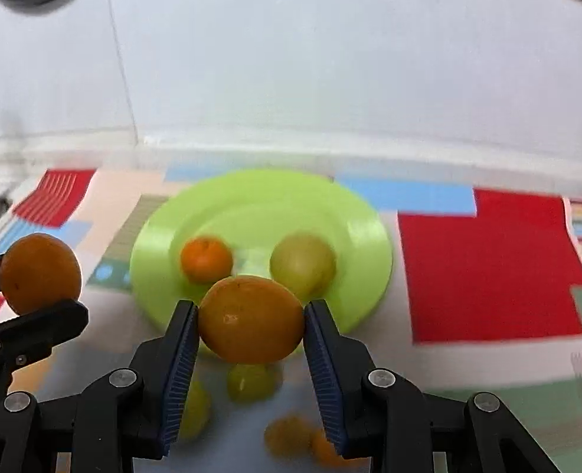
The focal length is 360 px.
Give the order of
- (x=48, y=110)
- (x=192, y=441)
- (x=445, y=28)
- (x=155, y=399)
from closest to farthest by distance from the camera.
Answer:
(x=155, y=399)
(x=192, y=441)
(x=445, y=28)
(x=48, y=110)

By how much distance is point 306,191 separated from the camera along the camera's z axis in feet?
1.185

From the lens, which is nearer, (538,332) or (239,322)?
(239,322)

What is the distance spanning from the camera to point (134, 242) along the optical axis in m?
0.329

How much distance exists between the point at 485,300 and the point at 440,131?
18.3 cm

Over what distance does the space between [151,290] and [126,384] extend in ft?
0.677

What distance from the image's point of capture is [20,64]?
33.0 cm

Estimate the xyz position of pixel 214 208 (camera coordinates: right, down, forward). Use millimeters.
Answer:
(-75, -28, 350)

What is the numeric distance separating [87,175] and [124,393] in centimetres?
41.2

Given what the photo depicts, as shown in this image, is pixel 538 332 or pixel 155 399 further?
pixel 538 332

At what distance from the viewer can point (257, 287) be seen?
11.6 cm

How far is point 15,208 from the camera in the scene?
1.135 ft

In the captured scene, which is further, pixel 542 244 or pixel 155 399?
pixel 542 244

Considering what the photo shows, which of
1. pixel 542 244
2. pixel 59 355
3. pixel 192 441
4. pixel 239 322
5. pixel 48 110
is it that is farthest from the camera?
pixel 48 110

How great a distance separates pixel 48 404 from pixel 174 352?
0.036 metres

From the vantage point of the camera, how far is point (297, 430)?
0.183m

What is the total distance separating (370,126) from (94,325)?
0.323 metres

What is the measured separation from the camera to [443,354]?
241mm

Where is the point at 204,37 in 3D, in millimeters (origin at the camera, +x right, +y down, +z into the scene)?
(-82, -195, 312)

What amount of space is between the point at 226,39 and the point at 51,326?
0.303 meters

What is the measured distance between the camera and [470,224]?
33.8 cm

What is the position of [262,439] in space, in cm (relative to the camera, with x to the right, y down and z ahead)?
(-1.4, 12.5, 19.8)

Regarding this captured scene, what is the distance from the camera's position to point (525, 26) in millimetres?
261
